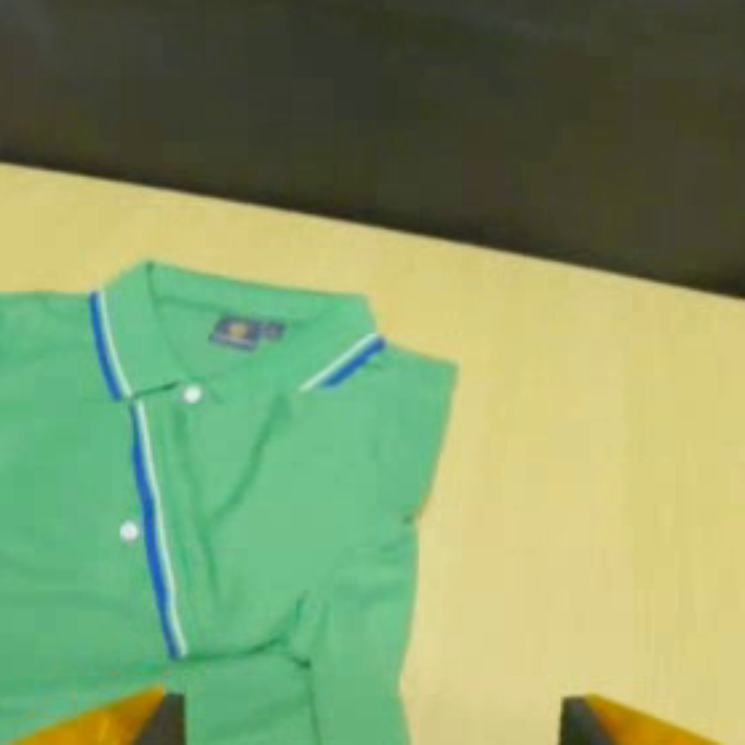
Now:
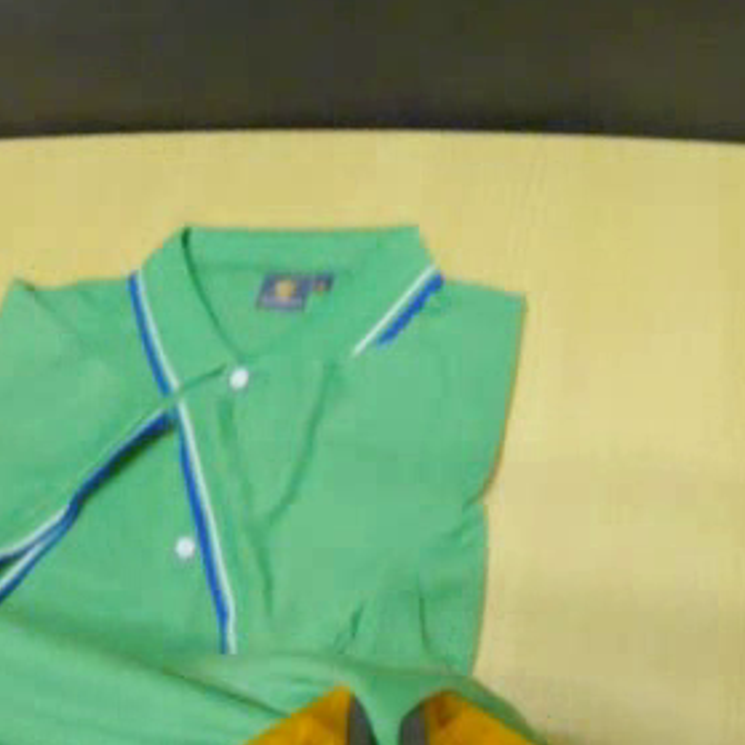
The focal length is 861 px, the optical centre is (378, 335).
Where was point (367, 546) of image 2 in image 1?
[305, 549]
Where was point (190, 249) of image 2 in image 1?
[153, 281]
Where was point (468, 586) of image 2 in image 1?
[400, 594]
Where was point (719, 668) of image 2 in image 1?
[626, 682]
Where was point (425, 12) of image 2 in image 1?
[404, 113]
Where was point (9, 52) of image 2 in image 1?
[5, 72]
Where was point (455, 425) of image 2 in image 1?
[388, 459]
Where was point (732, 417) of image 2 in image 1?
[631, 482]
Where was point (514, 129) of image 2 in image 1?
[448, 233]
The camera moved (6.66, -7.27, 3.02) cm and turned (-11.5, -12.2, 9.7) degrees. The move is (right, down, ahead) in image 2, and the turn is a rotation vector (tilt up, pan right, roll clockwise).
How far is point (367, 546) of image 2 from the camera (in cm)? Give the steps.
Match in image 1: (305, 549)
Lens distortion: too large to triangulate
Estimated depth ≈ 35.9 cm
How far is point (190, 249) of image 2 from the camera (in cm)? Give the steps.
Match in image 1: (153, 281)
Lens distortion: too large to triangulate
Estimated depth ≈ 51.3 cm
